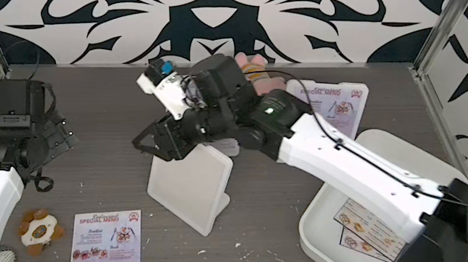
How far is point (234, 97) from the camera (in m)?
0.59
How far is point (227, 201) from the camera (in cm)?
96.1
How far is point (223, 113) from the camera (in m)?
0.59
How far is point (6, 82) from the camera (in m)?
0.59
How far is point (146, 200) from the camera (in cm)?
96.8
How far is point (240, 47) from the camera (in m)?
1.24
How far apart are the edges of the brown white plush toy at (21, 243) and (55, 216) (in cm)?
8.0
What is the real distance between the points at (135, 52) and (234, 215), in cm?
54.0
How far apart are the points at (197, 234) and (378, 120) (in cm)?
55.2
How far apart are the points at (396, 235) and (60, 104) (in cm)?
48.2
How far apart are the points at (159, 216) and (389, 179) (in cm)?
55.9
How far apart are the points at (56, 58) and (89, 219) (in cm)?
52.3
